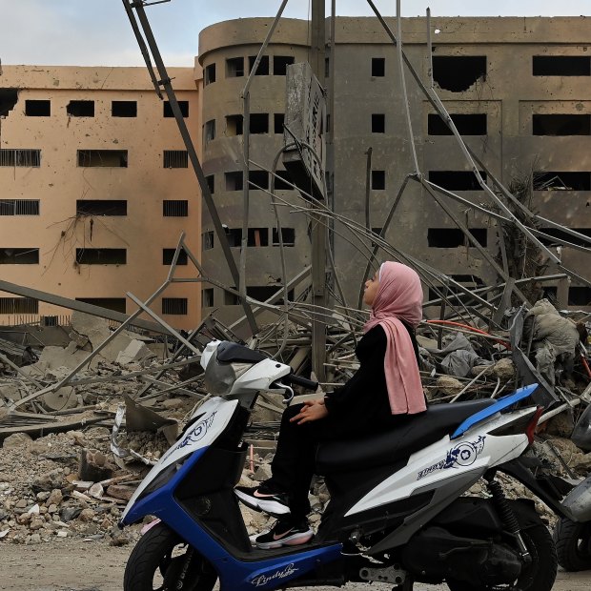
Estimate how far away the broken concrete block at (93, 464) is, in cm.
842.2
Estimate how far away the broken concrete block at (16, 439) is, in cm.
983.6
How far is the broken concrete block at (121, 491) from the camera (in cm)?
806.2
